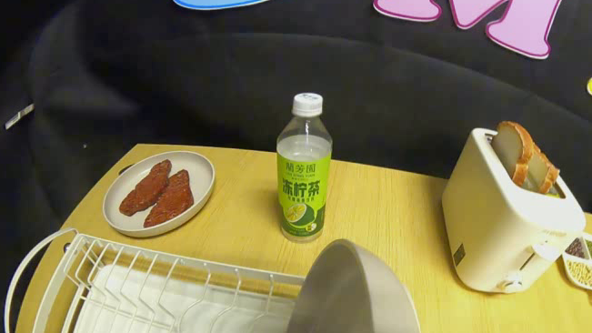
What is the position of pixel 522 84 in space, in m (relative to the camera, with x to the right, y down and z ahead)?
(0.399, -0.217, 0.437)

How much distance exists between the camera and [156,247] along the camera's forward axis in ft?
1.175

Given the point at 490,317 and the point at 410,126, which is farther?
the point at 410,126

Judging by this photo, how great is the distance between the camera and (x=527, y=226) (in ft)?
0.720

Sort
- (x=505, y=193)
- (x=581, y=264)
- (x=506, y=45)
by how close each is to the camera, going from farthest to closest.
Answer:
(x=506, y=45), (x=581, y=264), (x=505, y=193)

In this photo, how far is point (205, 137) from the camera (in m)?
0.630

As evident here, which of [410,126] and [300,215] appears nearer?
[300,215]

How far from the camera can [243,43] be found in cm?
49.2

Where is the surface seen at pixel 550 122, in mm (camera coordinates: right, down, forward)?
(511, -152, 463)

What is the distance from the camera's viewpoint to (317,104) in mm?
283

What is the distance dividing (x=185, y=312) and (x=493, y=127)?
0.624 m

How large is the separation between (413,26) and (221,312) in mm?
534

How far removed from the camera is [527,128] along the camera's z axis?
487mm

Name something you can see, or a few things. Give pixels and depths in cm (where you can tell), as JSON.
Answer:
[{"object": "white wire dish rack", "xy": [148, 328]}, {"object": "green-labelled bottle", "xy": [305, 166], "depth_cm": 30.1}, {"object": "grey plate", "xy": [358, 320]}, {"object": "cream toaster", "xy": [506, 216], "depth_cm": 23.5}]

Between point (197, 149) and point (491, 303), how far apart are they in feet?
1.901

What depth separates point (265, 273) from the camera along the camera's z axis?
0.247 m

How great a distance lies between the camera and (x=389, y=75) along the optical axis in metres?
0.489

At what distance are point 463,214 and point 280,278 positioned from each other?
0.810 ft
